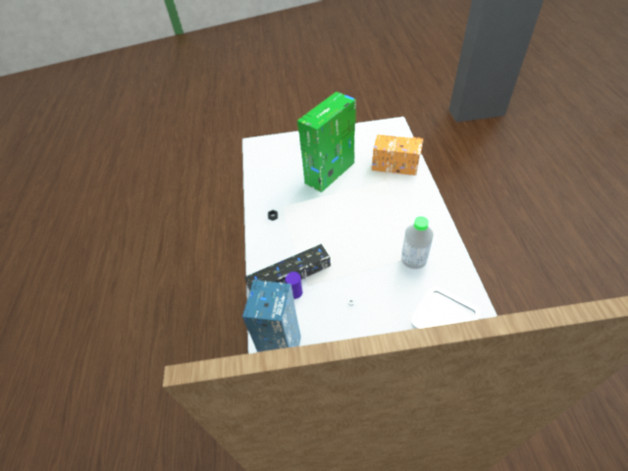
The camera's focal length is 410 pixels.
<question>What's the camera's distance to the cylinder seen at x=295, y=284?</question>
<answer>Approx. 0.847 metres.</answer>
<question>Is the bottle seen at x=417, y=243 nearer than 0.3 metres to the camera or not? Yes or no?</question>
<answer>No.</answer>
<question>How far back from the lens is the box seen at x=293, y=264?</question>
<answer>Approx. 0.902 metres.</answer>
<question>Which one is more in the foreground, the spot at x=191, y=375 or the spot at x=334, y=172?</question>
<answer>The spot at x=191, y=375.</answer>
